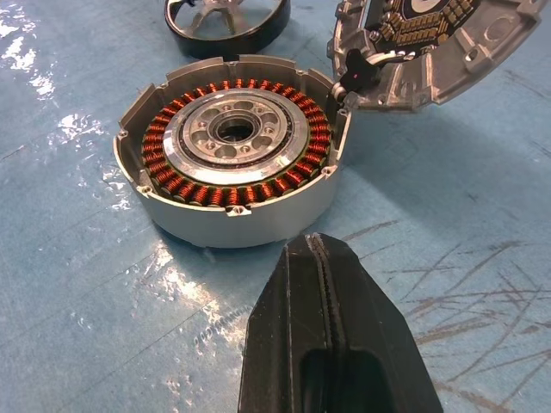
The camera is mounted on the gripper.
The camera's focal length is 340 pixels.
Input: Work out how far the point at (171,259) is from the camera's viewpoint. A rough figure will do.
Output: 14 centimeters
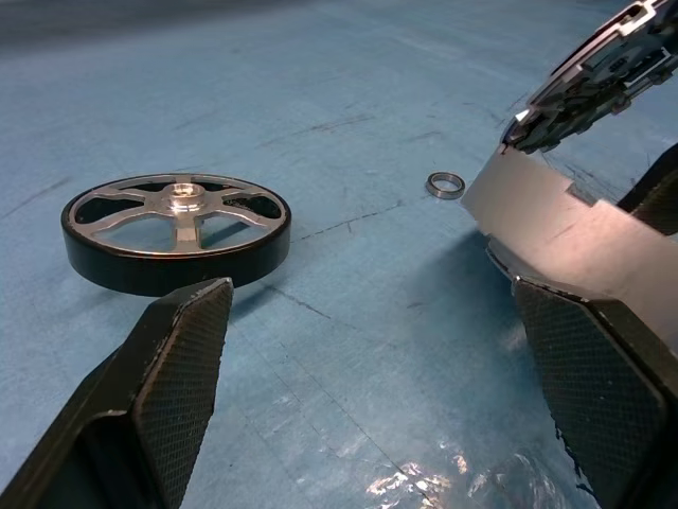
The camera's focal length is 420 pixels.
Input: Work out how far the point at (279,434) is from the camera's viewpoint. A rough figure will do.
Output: 13 centimeters
